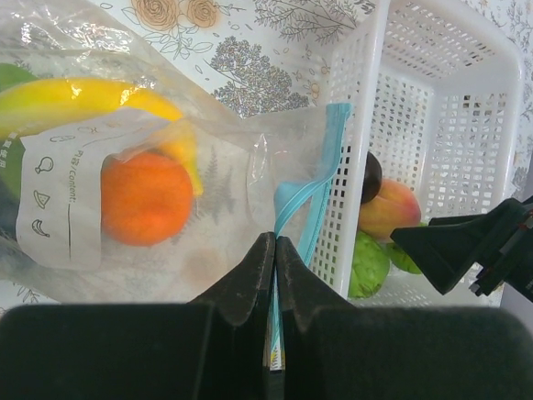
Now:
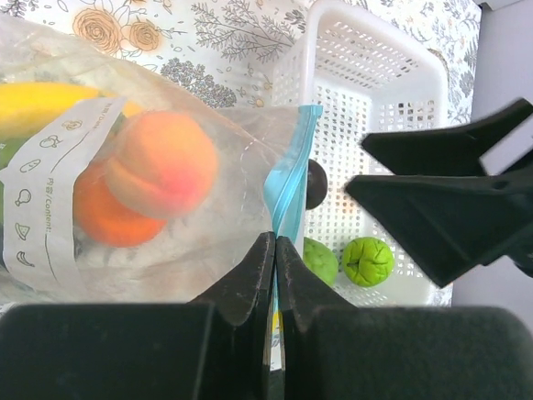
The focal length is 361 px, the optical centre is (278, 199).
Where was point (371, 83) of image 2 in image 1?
[435, 71]
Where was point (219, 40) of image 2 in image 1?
[278, 19]
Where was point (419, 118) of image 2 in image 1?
[487, 113]
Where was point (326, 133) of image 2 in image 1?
[382, 124]
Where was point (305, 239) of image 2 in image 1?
[354, 236]
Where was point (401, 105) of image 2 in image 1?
[467, 97]
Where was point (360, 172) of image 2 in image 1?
[415, 167]
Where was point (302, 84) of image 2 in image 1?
[365, 70]
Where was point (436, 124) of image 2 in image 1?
[507, 119]
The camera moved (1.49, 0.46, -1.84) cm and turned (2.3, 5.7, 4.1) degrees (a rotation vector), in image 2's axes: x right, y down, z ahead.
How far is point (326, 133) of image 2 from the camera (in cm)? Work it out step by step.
Match in image 1: (382, 124)
Lens distortion: small
Corrected for the turn = (382, 124) rotated by (-2.3, -5.7, -4.1) degrees = (339, 135)
Parallax in x = 339 − 326 = 13 px
Pixels from centre = 339 − 278 = 61 px
Depth = (focal length × move right − pixels from centre × move ahead) ÷ parallax = (361 × 1.49 − 61 × (-1.84)) ÷ 13 = (537.89 − (-112.24)) ÷ 13 = 650.13 ÷ 13 = 50.0 cm
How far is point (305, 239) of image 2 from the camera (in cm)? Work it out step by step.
Match in image 1: (354, 236)
Lens distortion: small
Corrected for the turn = (354, 236) rotated by (-2.3, -5.7, -4.1) degrees = (320, 246)
Parallax in x = 320 − 305 = 15 px
Pixels from centre = 320 − 278 = 42 px
Depth = (focal length × move right − pixels from centre × move ahead) ÷ parallax = (361 × 1.49 − 42 × (-1.84)) ÷ 15 = (537.89 − (-77.28)) ÷ 15 = 615.17 ÷ 15 = 41.0 cm
